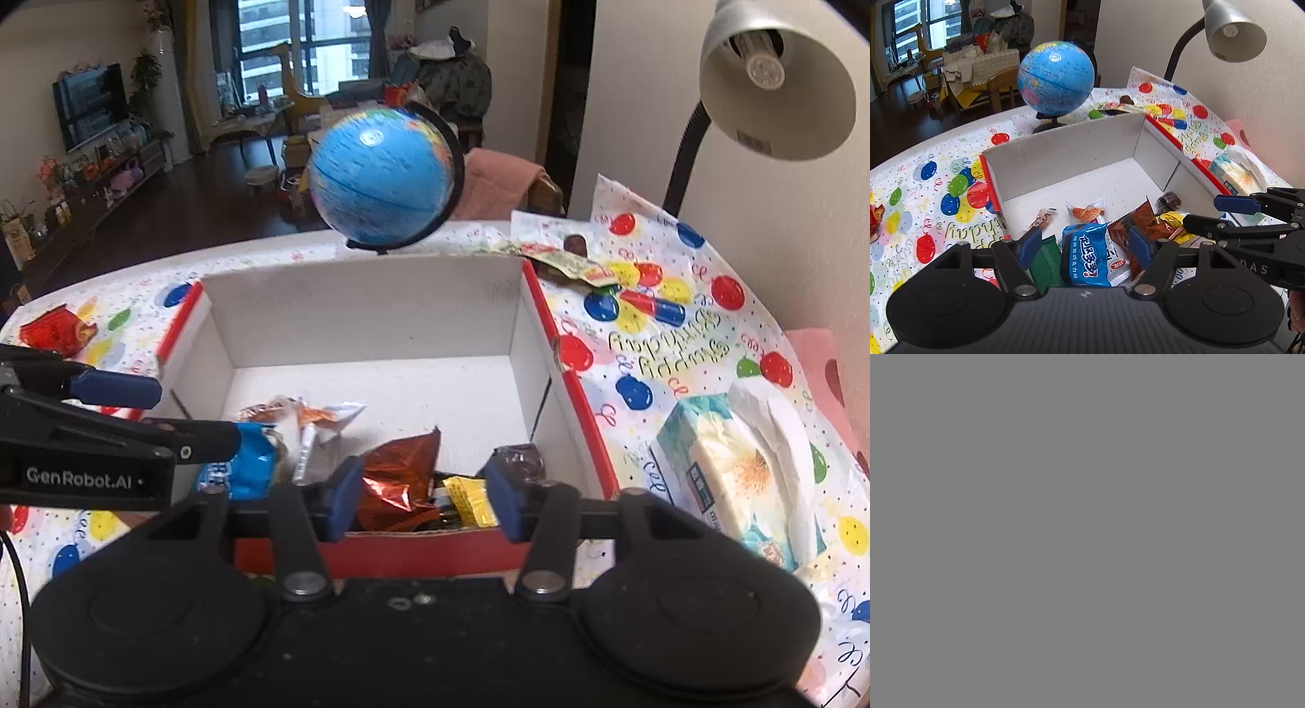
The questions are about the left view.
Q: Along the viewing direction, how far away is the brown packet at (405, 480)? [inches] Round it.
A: About 9 inches.
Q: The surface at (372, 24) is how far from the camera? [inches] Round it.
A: Roughly 126 inches from the viewpoint.
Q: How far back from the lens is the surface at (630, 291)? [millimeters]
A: Its depth is about 430 millimeters.
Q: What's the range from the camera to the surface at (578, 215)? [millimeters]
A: 1010 millimeters, roughly.
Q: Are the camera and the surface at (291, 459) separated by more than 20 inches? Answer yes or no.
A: no
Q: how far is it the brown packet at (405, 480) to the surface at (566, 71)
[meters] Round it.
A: I'd say 4.40 meters.
